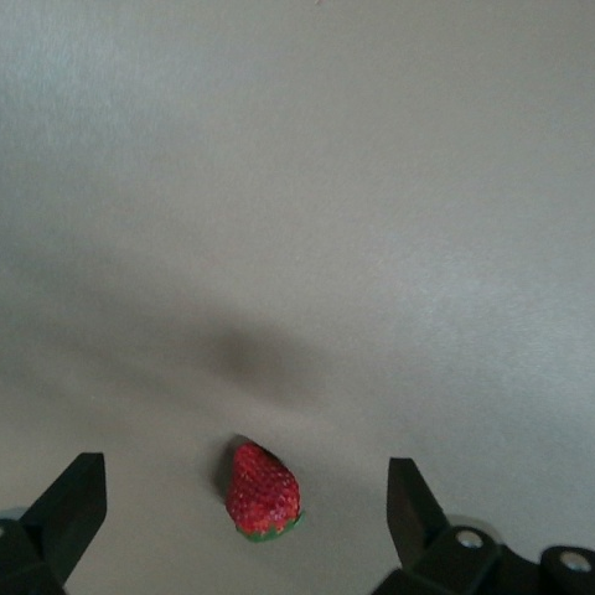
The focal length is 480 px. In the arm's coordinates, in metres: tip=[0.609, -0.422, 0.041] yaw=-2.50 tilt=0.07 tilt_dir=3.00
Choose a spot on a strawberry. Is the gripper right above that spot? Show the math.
Strawberry: pixel (263, 492)
Going straight down, the gripper lands at: (249, 432)
Error right in the image ≈ 0.006 m
Error up in the image ≈ -0.021 m
Image right, in the arm's axes = (cos(yaw), sin(yaw)) = (cos(-2.50), sin(-2.50)) = (-0.801, -0.598)
Image up, in the arm's axes = (-sin(yaw), cos(yaw)) = (0.598, -0.801)
Move = error right × image right + error up × image up = 0.006 × (-0.801, -0.598) + (-0.021) × (0.598, -0.801) = (-0.017, 0.013) m
Goal = tip + move = (0.609, -0.422) + (-0.017, 0.013) = (0.592, -0.409) m
Length of the move = √((-0.017)² + 0.013²) = 0.021 m
Lined up (within 0.02 m)? 0.021 ≥ 0.02, so no
